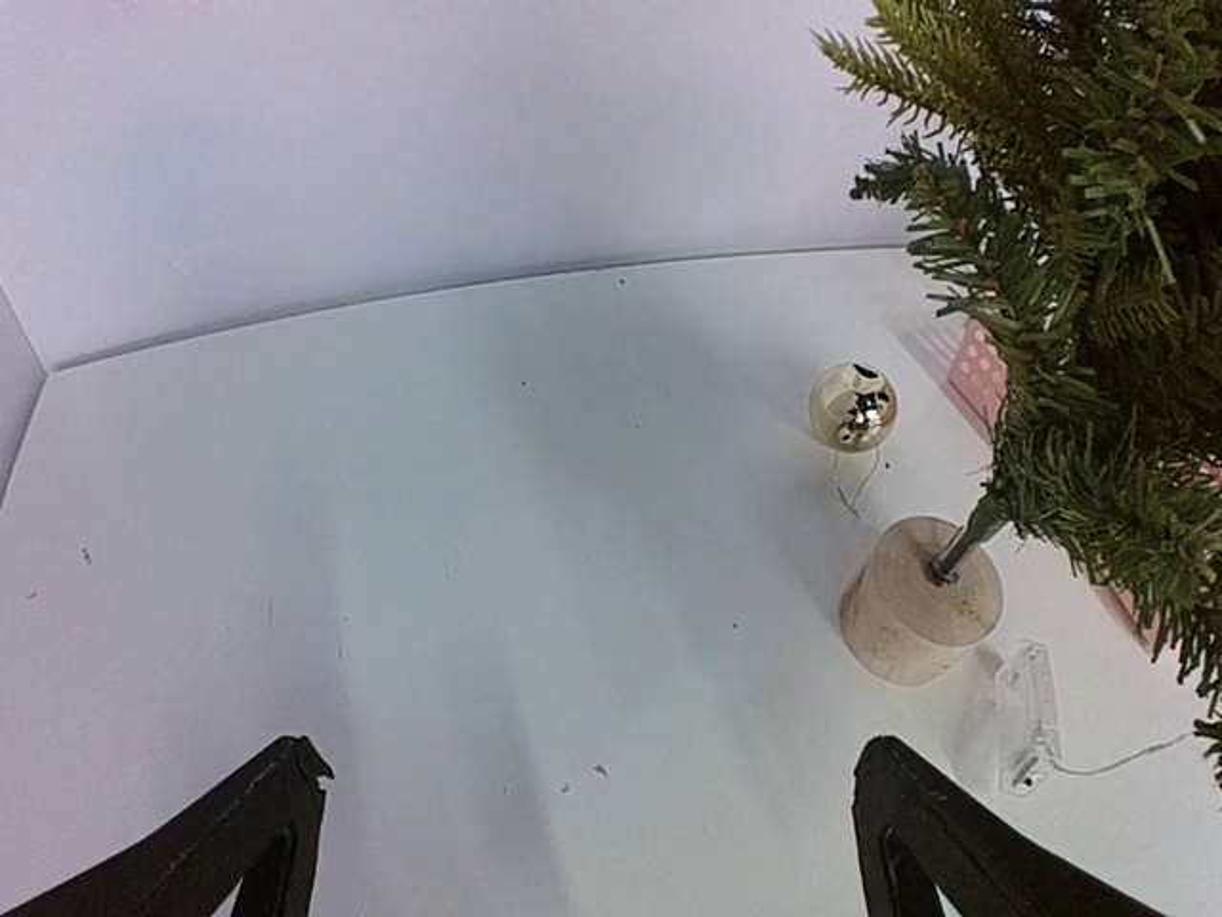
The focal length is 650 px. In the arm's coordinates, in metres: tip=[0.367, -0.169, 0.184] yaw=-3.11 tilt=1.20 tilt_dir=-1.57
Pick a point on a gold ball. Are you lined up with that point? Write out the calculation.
Gold ball: at (854, 405)
Spot straight below the gripper: (556, 881)
Error right in the image: about 0.167 m
Error up in the image: about 0.245 m
Image right, in the arm's axes = (cos(yaw), sin(yaw)) = (cos(-3.11), sin(-3.11)) = (-1.000, -0.032)
Image up, in the arm's axes = (-sin(yaw), cos(yaw)) = (0.032, -1.000)
Move = error right * image right + error up * image up = 0.167 * (-1.000, -0.032) + 0.245 * (0.032, -1.000) = (-0.159, -0.250) m
Goal = tip + move = (0.367, -0.169) + (-0.159, -0.250) = (0.208, -0.419) m
Length of the move = sqrt((-0.159)^2 + (-0.250)^2) = 0.296 m
Lined up (within 0.02 m)? 0.296 >= 0.02, so no
